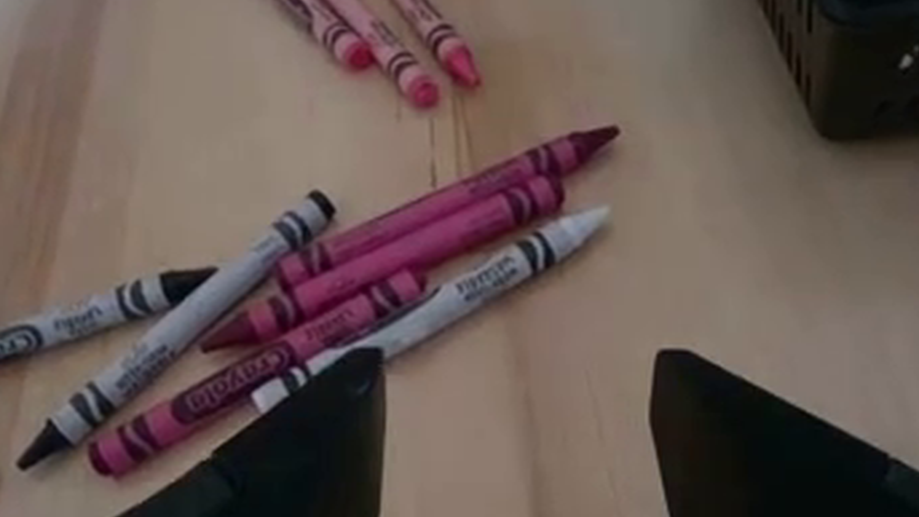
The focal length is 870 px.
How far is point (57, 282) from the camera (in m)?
0.221
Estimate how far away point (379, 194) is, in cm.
22.3
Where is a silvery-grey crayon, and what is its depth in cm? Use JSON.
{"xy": [529, 258], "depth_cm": 19.7}
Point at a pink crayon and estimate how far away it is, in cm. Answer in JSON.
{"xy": [183, 413], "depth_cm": 18.6}
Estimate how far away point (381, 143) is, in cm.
23.4
